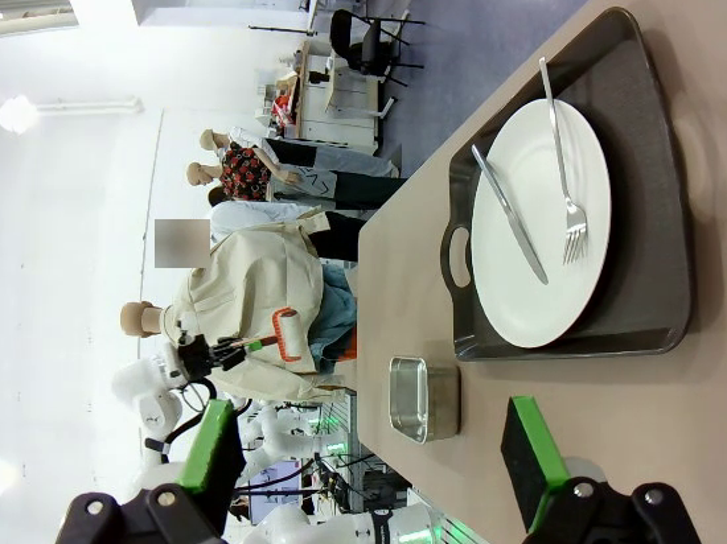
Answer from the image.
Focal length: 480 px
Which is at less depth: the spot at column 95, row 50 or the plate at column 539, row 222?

The plate at column 539, row 222.

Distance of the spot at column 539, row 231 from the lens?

476mm.

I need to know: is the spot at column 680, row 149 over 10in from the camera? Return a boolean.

True

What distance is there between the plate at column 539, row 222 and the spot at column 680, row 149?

186mm.

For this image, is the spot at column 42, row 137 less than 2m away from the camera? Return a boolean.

False

